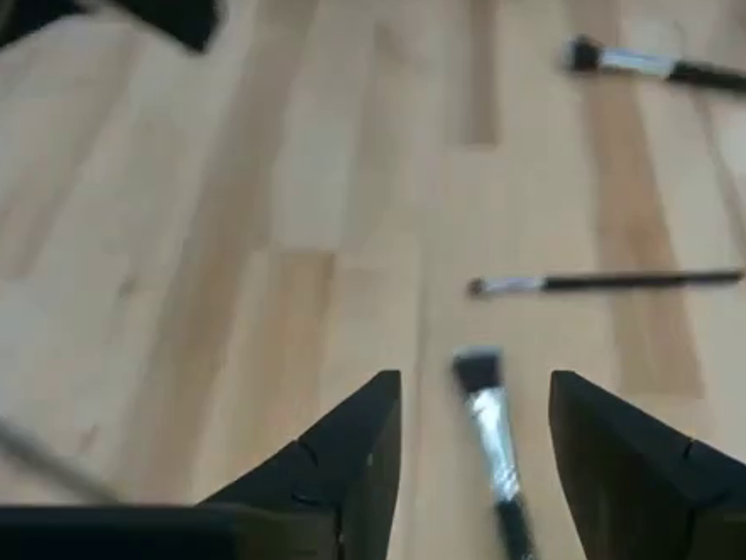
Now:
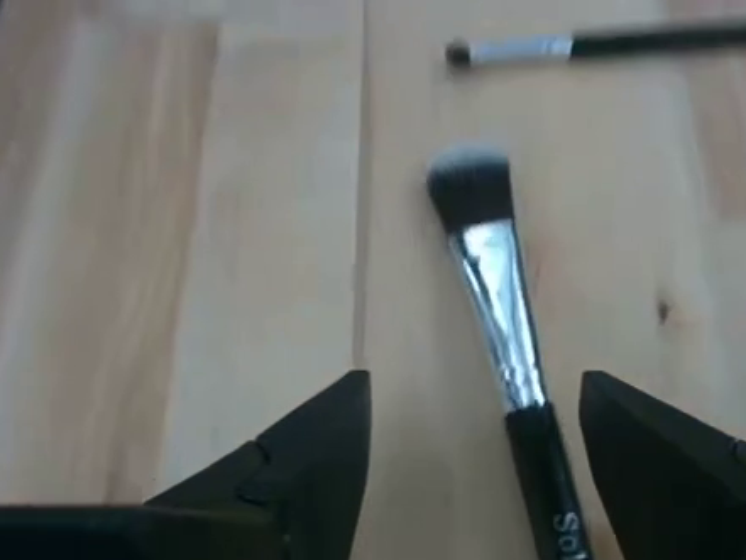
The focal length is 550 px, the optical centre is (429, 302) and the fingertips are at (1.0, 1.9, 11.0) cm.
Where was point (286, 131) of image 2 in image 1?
[374, 327]
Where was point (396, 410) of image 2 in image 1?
[429, 513]
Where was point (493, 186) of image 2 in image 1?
[489, 365]
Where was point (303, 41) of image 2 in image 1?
[385, 270]
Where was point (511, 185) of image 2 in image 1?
[502, 365]
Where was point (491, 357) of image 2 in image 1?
[488, 471]
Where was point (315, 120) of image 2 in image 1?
[391, 321]
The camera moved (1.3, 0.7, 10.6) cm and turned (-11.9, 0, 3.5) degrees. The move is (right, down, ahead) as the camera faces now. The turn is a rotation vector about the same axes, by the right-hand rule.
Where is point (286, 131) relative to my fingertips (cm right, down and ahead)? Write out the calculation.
In image 1: (374, 327)
Lens distortion: small
With the camera's turn undone = (374, 327) rotated by (11.9, 0, -3.5) degrees = (371, 215)
Disparity in x = 371 - 286 = 85 px
Pixels from centre = 371 - 429 = -58 px
Depth = (focal length × move right - pixels from centre × move ahead) / disparity = (550 × 1.3 - (-58) × 10.6) / 85 = (715 - (-614.8)) / 85 = 1329.8 / 85 = 15.6 cm
Right of the camera = (x - centre x) × depth / focal length = (286 - 429) × 15.6 / 550 = -4.1 cm
Down from the camera = (y - centre y) × depth / focal length = (131 - 302) × 15.6 / 550 = -4.9 cm
From the fingertips = (right, down, depth) - fingertips = (-4.1, -4.9, 15.6) - (1.0, 1.9, 11.0) = (-5.1, -6.8, 4.6) cm
Between the fingers? no
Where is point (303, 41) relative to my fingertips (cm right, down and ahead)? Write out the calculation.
In image 1: (385, 270)
Lens distortion: small
With the camera's turn undone = (385, 270) rotated by (11.9, 0, -3.5) degrees = (378, 155)
Disparity in y = 155 - 41 = 114 px
Pixels from centre = 155 - 302 = -147 px
Depth = (focal length × move down - pixels from centre × move ahead) / disparity = (550 × 0.7 - (-147) × 10.6) / 114 = (385 - (-1558.2)) / 114 = 1943.2 / 114 = 17.0 cm
Right of the camera = (x - centre x) × depth / focal length = (303 - 429) × 17.0 / 550 = -3.9 cm
Down from the camera = (y - centre y) × depth / focal length = (41 - 302) × 17.0 / 550 = -8.1 cm
From the fingertips = (right, down, depth) - fingertips = (-3.9, -8.1, 17.0) - (1.0, 1.9, 11.0) = (-4.9, -10.0, 6.0) cm
Between the fingers? no
